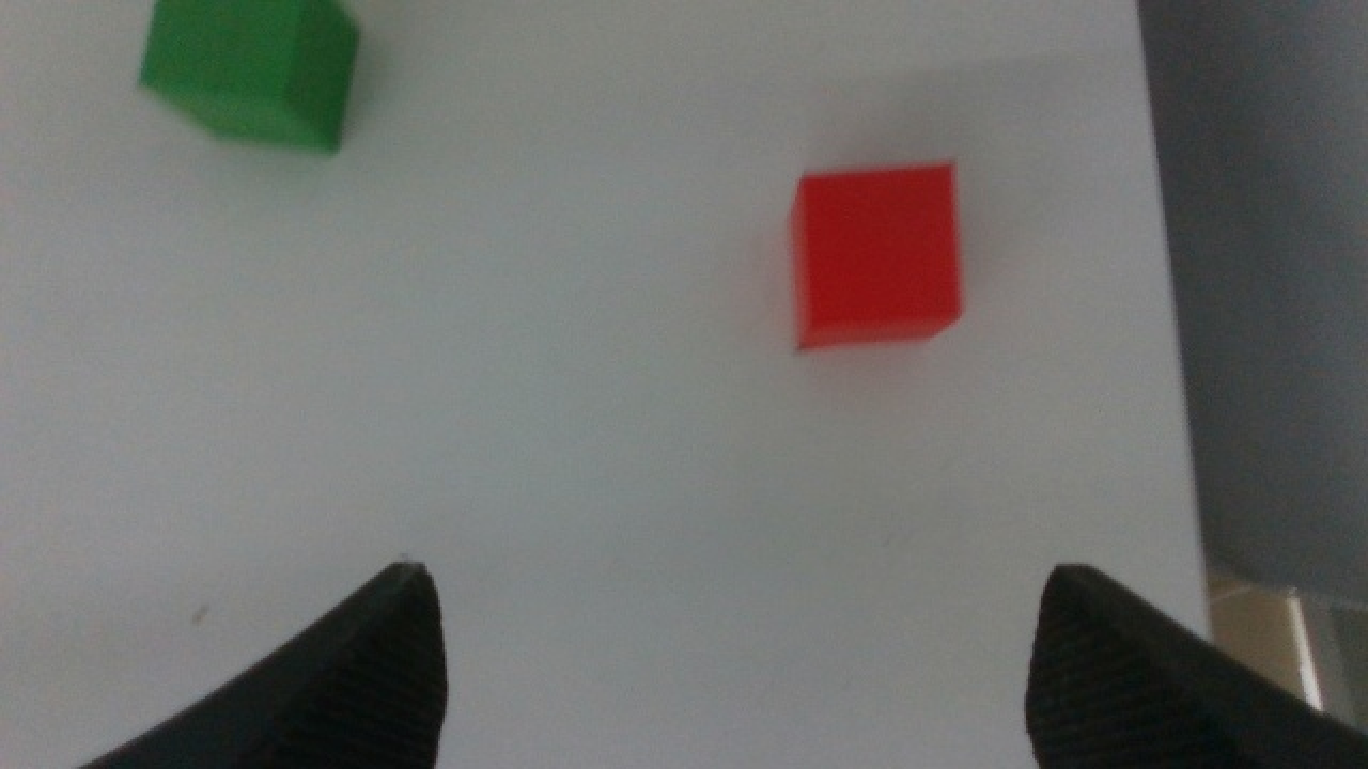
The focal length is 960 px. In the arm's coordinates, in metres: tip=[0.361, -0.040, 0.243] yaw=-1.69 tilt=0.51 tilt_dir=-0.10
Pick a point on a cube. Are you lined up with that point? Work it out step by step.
Cube: at (249, 60)
Spot straight below the gripper: (707, 579)
Error right in the image: about -0.154 m
Error up in the image: about 0.173 m
Image right, in the arm's axes = (cos(yaw), sin(yaw)) = (cos(-1.69), sin(-1.69)) = (-0.119, -0.993)
Image up, in the arm's axes = (-sin(yaw), cos(yaw)) = (0.993, -0.119)
Move = error right * image right + error up * image up = -0.154 * (-0.119, -0.993) + 0.173 * (0.993, -0.119) = (0.190, 0.132) m
New position = tip + move = (0.361, -0.040) + (0.190, 0.132) = (0.551, 0.092) m
Length of the move = sqrt(0.190^2 + 0.132^2) = 0.231 m
Lined up (within 0.02 m)? 0.231 >= 0.02, so no
